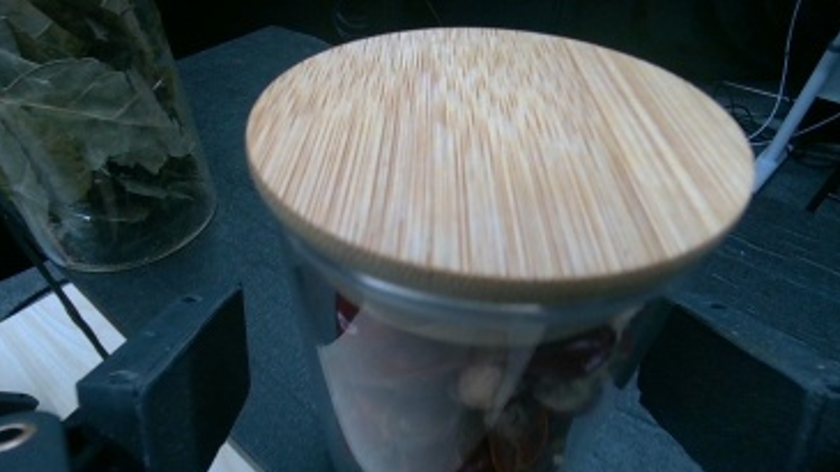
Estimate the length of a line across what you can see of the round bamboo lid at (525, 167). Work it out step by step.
Actual size: about 6.1 cm
Endpoints: (250, 150), (751, 181)
Apparent size = sqrt((751 - 250)^2 + (181 - 150)^2) = 502 px
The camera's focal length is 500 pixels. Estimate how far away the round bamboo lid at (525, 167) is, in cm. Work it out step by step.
Depth = focal length * actual size / apparent size = 500 * 6.1 / 502 = 6.1 cm
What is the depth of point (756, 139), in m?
1.74
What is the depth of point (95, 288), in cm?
16.8
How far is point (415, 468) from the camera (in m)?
0.09
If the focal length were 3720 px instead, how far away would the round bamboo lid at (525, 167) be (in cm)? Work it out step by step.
Depth = focal length * actual size / apparent size = 3720 * 6.1 / 502 = 45.2 cm
